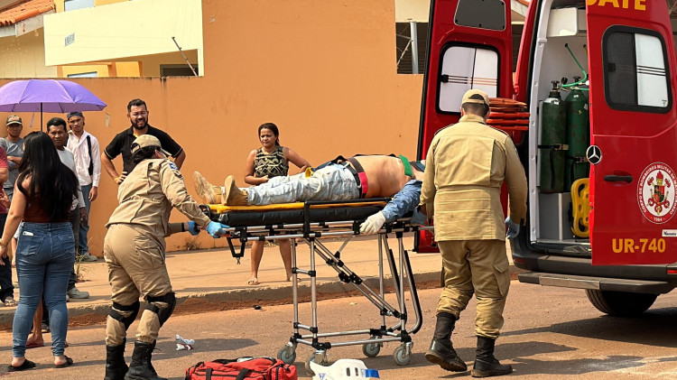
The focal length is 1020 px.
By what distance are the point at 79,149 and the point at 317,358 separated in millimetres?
6349

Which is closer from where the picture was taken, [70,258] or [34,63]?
[70,258]

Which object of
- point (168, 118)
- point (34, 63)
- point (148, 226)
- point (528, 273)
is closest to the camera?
point (148, 226)

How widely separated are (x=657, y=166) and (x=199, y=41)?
8450 mm

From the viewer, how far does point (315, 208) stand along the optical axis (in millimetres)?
6973

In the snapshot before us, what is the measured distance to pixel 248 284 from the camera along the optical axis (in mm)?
10812

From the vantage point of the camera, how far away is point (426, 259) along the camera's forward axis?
1259cm

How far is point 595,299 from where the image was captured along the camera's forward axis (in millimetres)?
8961

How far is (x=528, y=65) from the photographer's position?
827 cm

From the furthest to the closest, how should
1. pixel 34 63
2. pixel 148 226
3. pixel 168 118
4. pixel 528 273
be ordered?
pixel 34 63 → pixel 168 118 → pixel 528 273 → pixel 148 226

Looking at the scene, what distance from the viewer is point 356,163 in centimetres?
746

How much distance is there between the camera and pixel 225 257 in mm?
13297

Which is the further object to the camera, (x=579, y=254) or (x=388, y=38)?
(x=388, y=38)

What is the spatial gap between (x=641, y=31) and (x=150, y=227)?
12.9ft

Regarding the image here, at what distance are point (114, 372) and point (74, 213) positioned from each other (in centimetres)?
305

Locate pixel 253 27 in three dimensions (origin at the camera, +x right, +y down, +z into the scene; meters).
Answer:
(-1.21, -2.31, 14.50)

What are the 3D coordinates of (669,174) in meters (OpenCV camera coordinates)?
(2.46, -0.11, 7.58)

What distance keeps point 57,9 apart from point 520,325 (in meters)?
15.8

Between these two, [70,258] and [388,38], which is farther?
[388,38]

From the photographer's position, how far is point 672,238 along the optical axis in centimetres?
757

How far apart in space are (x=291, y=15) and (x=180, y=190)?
8.38 m

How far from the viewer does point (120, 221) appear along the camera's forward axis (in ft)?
22.4

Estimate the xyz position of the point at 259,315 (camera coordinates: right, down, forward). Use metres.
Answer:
(-0.76, 1.22, 9.86)
